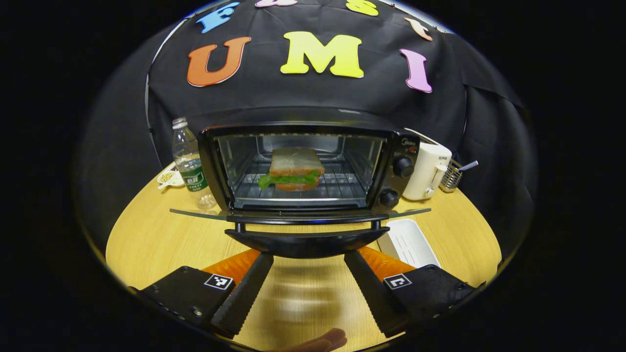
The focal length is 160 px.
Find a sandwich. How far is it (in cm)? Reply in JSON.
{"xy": [295, 169], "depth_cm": 26.5}
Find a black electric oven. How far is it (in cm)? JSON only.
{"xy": [396, 147], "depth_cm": 19.1}
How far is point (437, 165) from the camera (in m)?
0.25
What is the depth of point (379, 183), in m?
0.23
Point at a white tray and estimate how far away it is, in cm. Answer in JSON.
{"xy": [408, 242], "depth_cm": 22.1}
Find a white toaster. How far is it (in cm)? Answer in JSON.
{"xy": [428, 169], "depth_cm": 26.0}
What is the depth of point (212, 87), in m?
0.43
